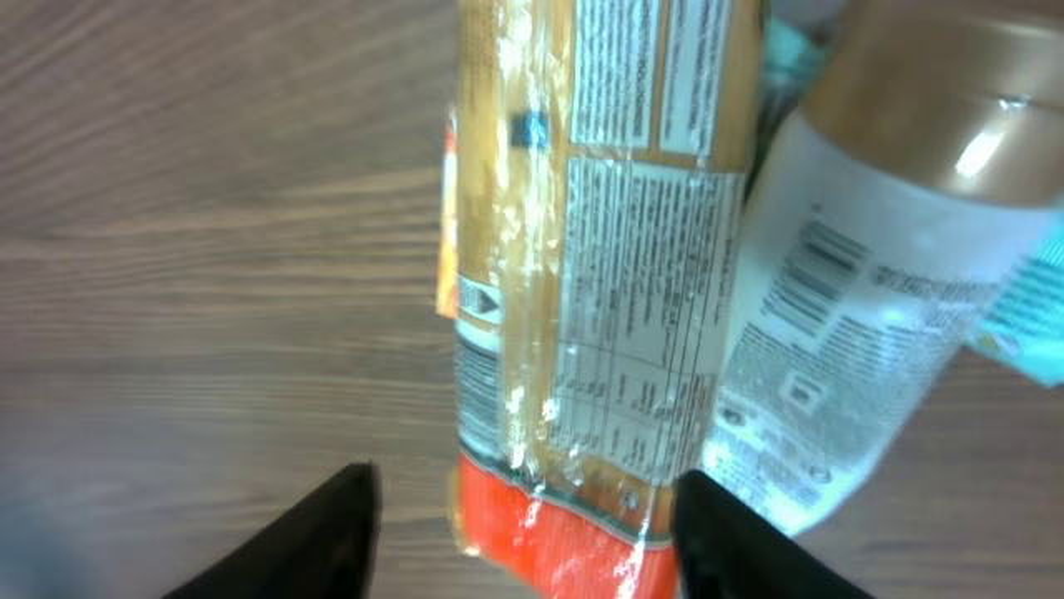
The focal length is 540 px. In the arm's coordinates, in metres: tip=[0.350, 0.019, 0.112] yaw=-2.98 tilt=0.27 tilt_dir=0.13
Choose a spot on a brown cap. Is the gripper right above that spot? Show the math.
Brown cap: pixel (968, 103)
Spot straight below the gripper: (582, 348)
Error right in the picture ≈ 0.061 m
Error up in the picture ≈ 0.065 m
Picture right, in the arm's axes = (cos(yaw), sin(yaw)) = (cos(-2.98), sin(-2.98)) = (-0.987, -0.161)
Picture up, in the arm's axes = (-sin(yaw), cos(yaw)) = (0.161, -0.987)
Move = error right * picture right + error up * picture up = 0.061 * (-0.987, -0.161) + 0.065 * (0.161, -0.987) = (-0.050, -0.074) m
New position = tip + move = (0.350, 0.019) + (-0.050, -0.074) = (0.300, -0.055) m
Length of the move = sqrt((-0.050)^2 + (-0.074)^2) = 0.089 m
Lined up (within 0.02 m)? 0.089 >= 0.02, so no
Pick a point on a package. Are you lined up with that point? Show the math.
Package: pixel (581, 250)
Spot straight below the gripper: (582, 348)
Error right in the picture ≈ -0.002 m
Error up in the picture ≈ 0.027 m
Picture right, in the arm's axes = (cos(yaw), sin(yaw)) = (cos(-2.98), sin(-2.98)) = (-0.987, -0.161)
Picture up, in the arm's axes = (-sin(yaw), cos(yaw)) = (0.161, -0.987)
Move = error right * picture right + error up * picture up = -0.002 * (-0.987, -0.161) + 0.027 * (0.161, -0.987) = (0.006, -0.026) m
New position = tip + move = (0.350, 0.019) + (0.006, -0.026) = (0.356, -0.007) m
Length of the move = sqrt(0.006^2 + (-0.026)^2) = 0.027 m
Lined up (within 0.02 m)? 0.027 >= 0.02, so no
